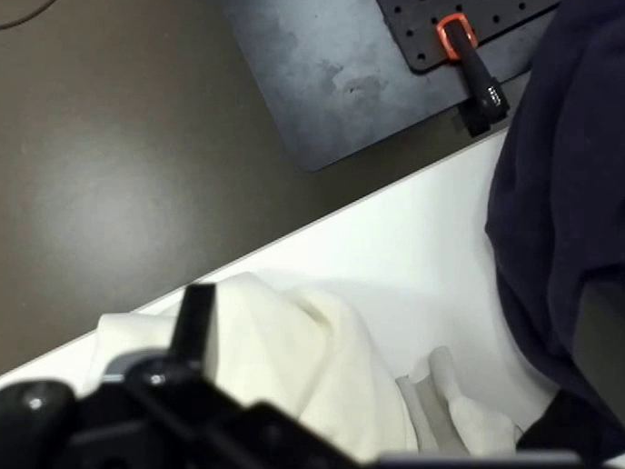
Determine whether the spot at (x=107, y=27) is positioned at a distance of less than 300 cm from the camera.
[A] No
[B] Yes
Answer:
B
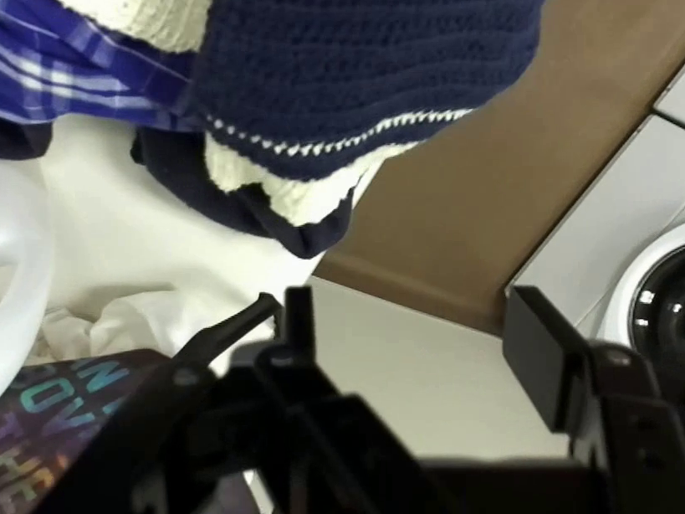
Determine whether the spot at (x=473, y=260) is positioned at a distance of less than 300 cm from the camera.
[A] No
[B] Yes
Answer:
B
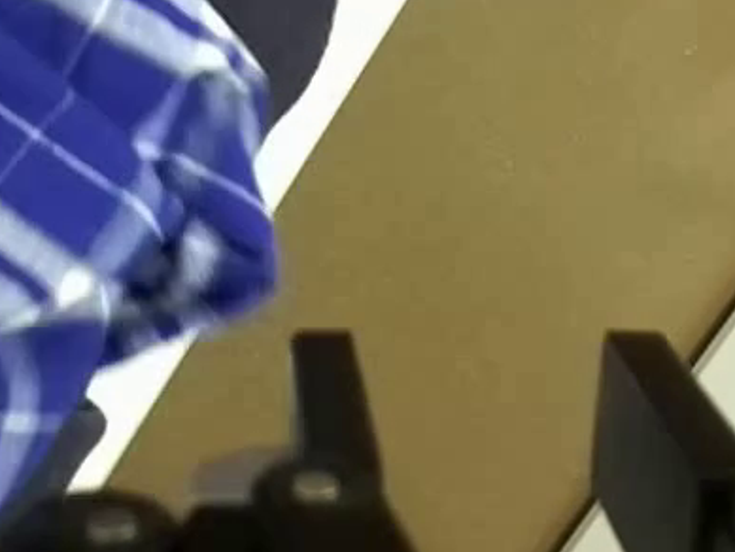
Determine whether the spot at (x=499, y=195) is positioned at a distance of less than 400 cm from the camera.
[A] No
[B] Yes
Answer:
B
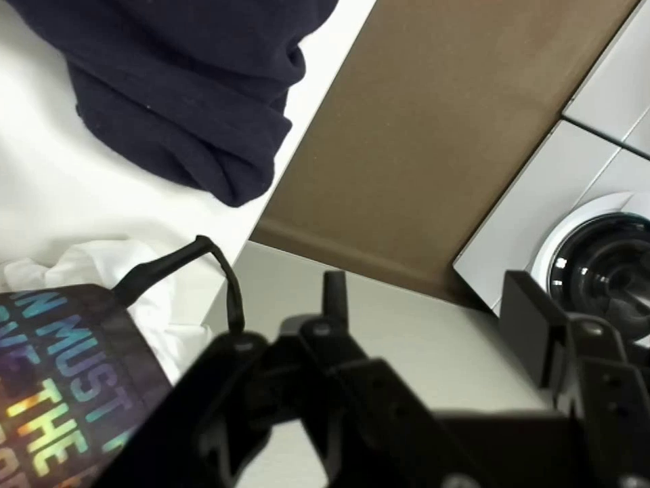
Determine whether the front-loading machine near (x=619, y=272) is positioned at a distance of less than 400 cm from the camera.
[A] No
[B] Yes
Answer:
B
